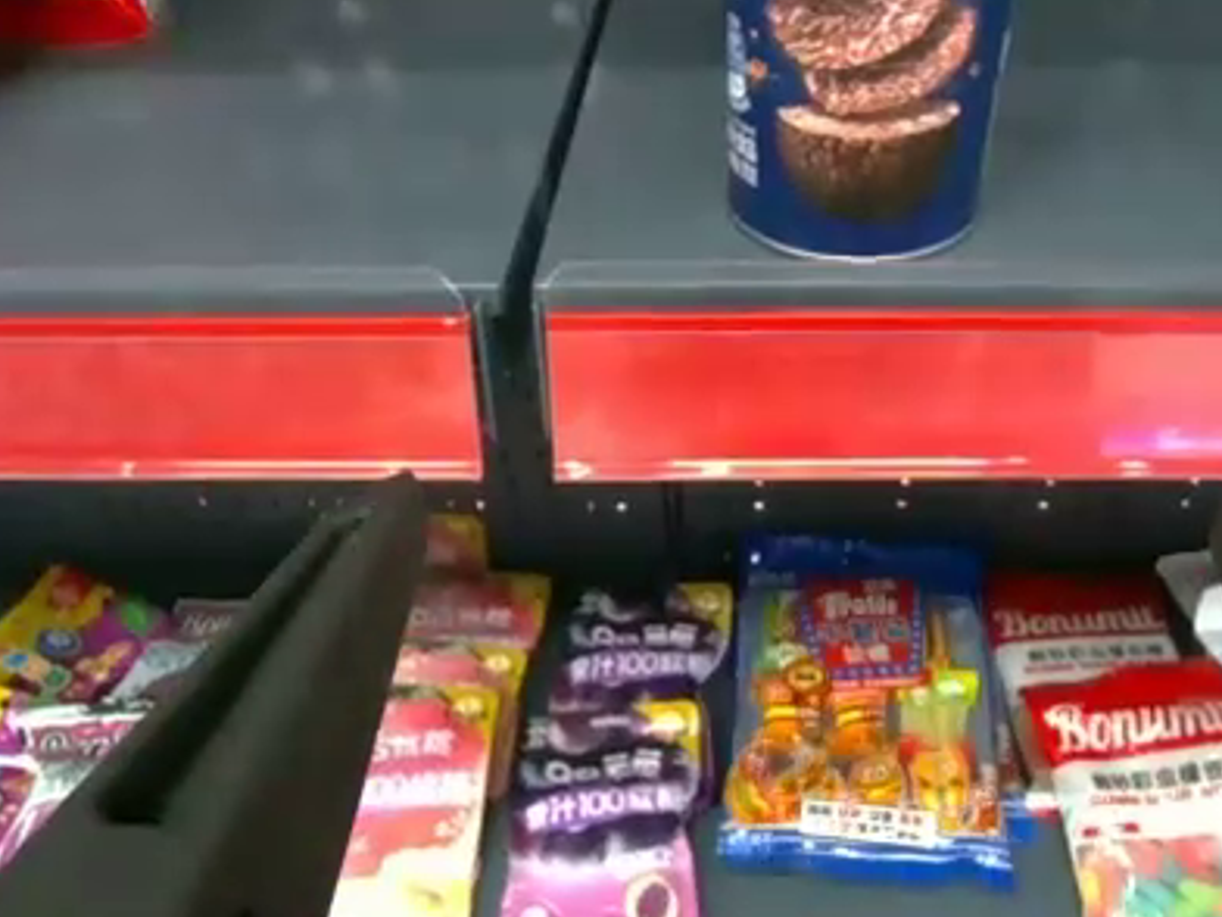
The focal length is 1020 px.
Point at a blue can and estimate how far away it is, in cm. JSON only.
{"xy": [861, 107], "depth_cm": 25.1}
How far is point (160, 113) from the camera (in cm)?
34.6
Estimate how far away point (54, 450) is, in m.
0.306
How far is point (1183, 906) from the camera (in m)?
0.544
